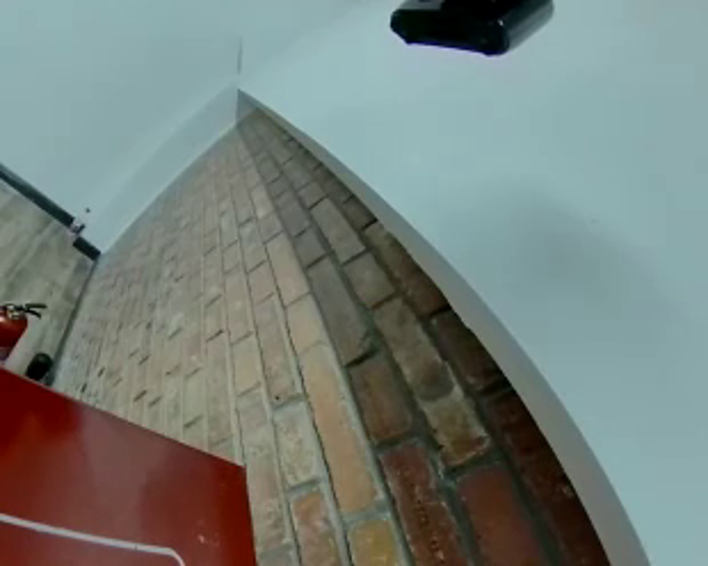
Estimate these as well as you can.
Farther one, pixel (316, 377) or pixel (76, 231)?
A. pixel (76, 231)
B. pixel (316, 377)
A
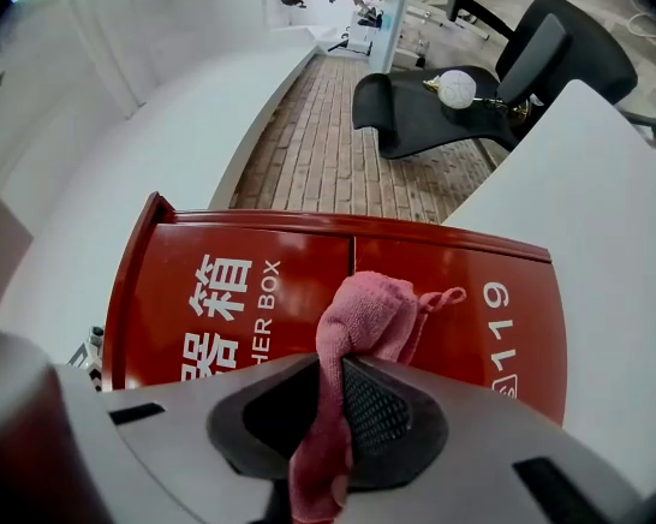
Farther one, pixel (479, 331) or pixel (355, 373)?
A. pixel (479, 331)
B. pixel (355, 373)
A
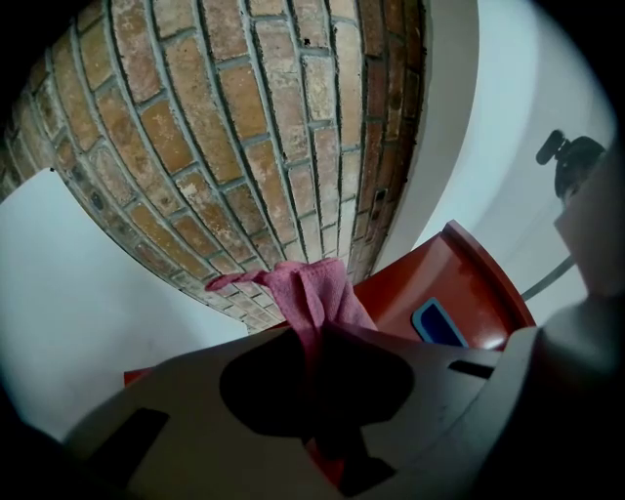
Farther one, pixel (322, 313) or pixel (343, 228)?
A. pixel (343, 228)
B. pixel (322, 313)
A
